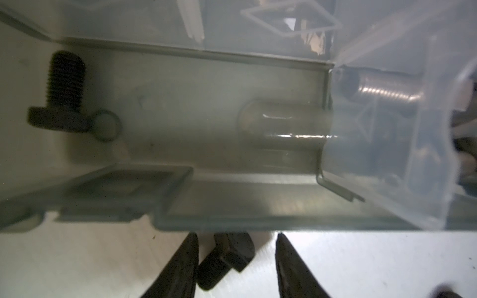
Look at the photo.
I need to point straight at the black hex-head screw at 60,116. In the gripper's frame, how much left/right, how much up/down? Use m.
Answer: 0.073 metres left, then 0.068 metres up
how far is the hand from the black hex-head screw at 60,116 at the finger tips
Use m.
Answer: approx 0.100 metres
